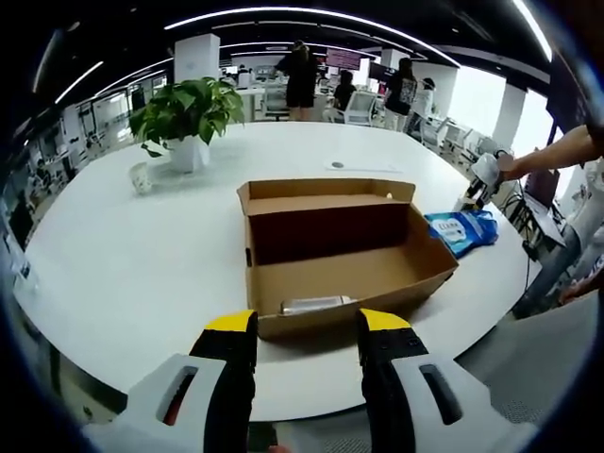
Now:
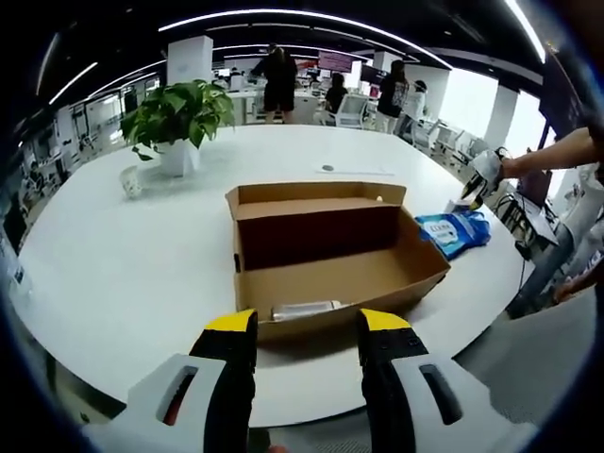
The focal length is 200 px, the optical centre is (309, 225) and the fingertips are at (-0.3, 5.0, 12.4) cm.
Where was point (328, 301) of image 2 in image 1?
[338, 296]
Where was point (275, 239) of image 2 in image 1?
[286, 234]
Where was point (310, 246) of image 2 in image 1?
[321, 242]
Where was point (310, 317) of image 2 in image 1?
[319, 312]
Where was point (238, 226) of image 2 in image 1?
[249, 222]
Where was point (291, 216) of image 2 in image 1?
[301, 212]
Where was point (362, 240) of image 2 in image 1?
[372, 236]
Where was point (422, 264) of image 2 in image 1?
[430, 262]
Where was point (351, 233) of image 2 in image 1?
[361, 230]
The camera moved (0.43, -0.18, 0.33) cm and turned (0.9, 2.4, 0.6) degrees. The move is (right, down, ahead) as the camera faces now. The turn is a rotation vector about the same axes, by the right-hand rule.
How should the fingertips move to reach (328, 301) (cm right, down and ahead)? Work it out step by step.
Match in image 1: (338, 296)
Lens distortion: small
Without the rotation = (338, 296) rotated by (-0.9, -2.4, -0.6) degrees = (330, 299)
Disparity in x = 330 - 328 = 2 px, too small to triangulate
Estimated depth ≈ 25.6 cm
Right of the camera ≈ 2.7 cm
Down from the camera ≈ 10.4 cm
Offset = (right, down, depth) - fingertips = (2.7, 10.4, 25.6) - (-0.3, 5.0, 12.4) = (3.0, 5.4, 13.2) cm
Between the fingers? no
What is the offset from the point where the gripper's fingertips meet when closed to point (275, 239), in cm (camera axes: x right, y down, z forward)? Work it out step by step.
Match in image 1: (286, 234)
Lens distortion: small
Without the rotation = (286, 234) rotated by (-0.9, -2.4, -0.6) degrees = (278, 237)
Disparity in x = 278 - 275 = 3 px, too small to triangulate
Estimated depth ≈ 30.8 cm
Right of the camera = (x - centre x) × depth / focal length = (275 - 309) × 30.8 / 200 = -5.2 cm
Down from the camera = (y - centre y) × depth / focal length = (239 - 225) × 30.8 / 200 = 2.2 cm
Offset = (right, down, depth) - fingertips = (-5.2, 2.2, 30.8) - (-0.3, 5.0, 12.4) = (-4.9, -2.8, 18.4) cm
Between the fingers? no
